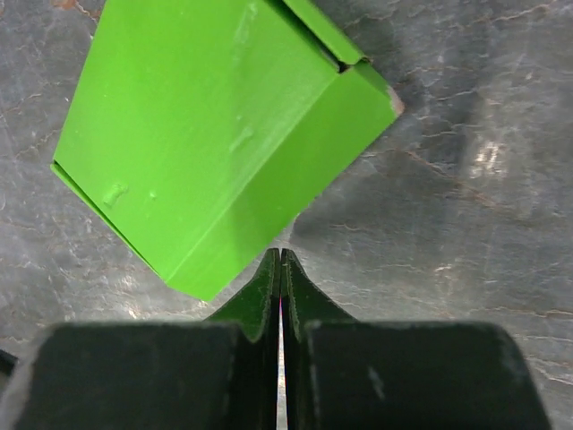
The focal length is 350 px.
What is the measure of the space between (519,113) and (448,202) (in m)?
0.036

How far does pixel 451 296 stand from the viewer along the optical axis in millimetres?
141

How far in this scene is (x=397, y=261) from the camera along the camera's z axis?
14.4 cm

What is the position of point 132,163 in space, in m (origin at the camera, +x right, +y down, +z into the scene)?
(-0.062, -0.021, 0.141)

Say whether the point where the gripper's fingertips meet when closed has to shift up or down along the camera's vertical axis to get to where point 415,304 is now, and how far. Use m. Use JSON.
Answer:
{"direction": "down", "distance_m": 0.019}

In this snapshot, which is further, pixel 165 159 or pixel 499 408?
pixel 165 159

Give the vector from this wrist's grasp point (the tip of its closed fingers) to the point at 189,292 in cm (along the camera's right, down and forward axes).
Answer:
(-4.3, 1.8, 1.5)

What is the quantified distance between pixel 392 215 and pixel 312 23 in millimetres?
75

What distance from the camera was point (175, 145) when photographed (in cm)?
12.8

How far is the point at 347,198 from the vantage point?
0.141 meters

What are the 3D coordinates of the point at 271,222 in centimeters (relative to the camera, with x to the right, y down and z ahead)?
(-0.5, 0.3, 13.6)

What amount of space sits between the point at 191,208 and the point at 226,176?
0.90 inches

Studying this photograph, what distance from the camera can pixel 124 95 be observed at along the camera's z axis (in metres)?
0.130

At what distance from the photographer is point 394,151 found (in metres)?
0.128

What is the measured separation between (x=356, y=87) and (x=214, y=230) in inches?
2.91

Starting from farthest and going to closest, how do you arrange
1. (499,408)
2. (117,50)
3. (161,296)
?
(161,296), (117,50), (499,408)

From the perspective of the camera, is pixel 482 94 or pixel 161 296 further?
pixel 161 296

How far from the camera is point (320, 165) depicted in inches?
4.69

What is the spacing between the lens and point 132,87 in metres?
0.127

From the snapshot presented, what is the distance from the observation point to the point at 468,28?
0.105 meters

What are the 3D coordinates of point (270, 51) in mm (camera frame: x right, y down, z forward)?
(-4, -48, 102)

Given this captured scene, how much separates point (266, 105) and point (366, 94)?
0.030 metres

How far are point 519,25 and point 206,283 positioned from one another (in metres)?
0.148

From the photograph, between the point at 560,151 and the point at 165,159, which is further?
the point at 165,159

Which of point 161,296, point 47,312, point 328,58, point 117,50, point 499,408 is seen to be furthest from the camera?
point 47,312

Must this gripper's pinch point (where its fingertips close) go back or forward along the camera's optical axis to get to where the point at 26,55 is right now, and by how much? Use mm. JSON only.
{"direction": "forward", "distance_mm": 28}

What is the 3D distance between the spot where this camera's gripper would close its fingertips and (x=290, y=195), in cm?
3.4
